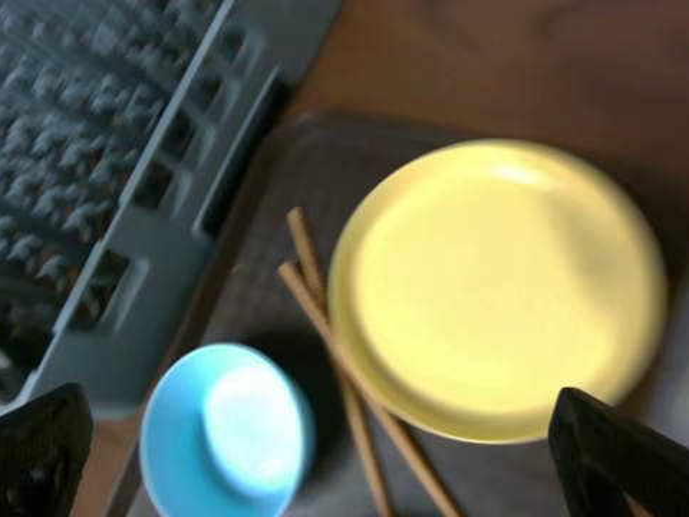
Depth-wise, along the approach, the plate at (495, 277) lies in front of the fingers by 19.5 cm.
The plate at (495, 277) is positioned to the gripper's right.
